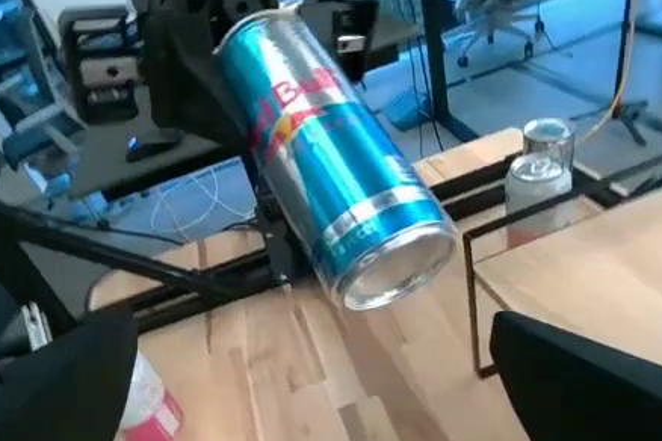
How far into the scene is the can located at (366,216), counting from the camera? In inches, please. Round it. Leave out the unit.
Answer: 7
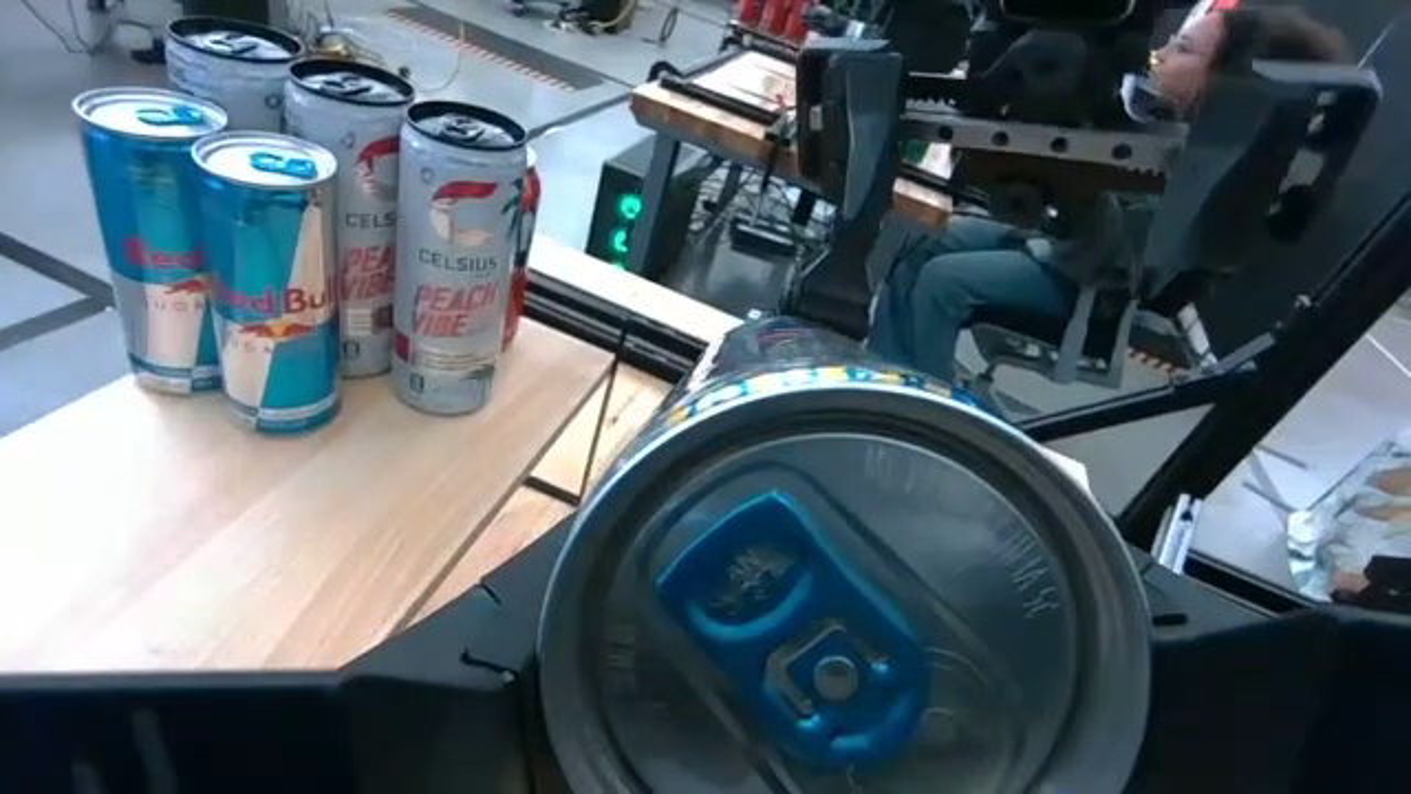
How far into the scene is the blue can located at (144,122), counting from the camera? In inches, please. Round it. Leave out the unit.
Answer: 11
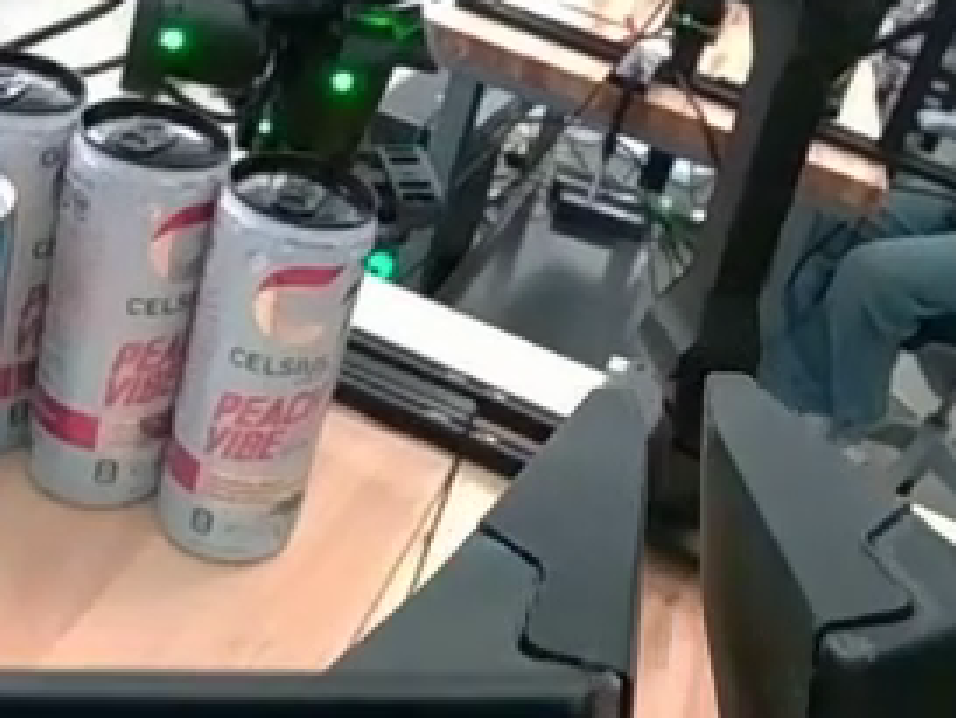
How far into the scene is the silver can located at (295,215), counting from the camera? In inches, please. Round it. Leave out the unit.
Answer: 15
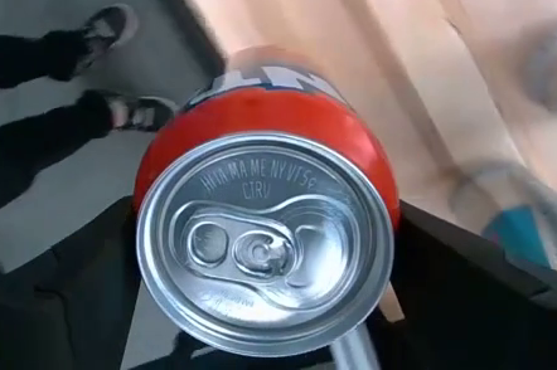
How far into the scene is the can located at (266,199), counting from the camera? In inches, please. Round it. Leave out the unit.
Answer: 3
